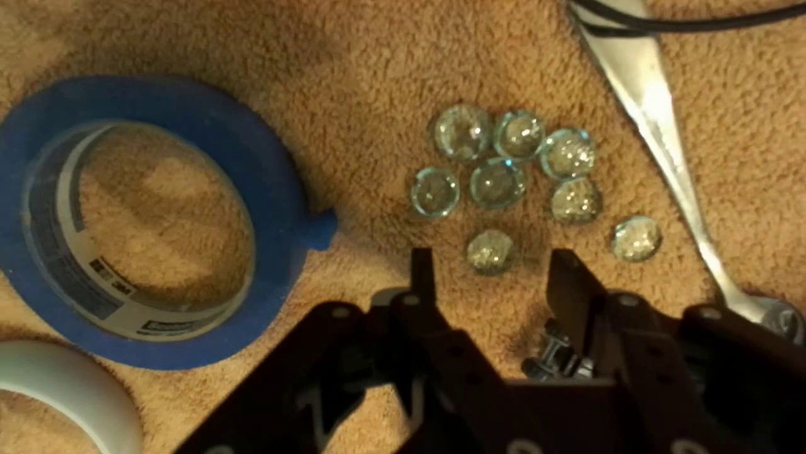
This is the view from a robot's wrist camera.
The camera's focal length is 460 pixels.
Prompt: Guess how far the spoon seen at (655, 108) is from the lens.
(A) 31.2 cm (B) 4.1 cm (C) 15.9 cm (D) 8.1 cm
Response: C

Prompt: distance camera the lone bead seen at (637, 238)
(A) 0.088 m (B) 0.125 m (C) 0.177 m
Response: C

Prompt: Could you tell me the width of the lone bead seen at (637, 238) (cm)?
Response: 1.8 cm

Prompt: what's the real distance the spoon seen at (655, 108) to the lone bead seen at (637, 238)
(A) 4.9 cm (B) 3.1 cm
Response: A

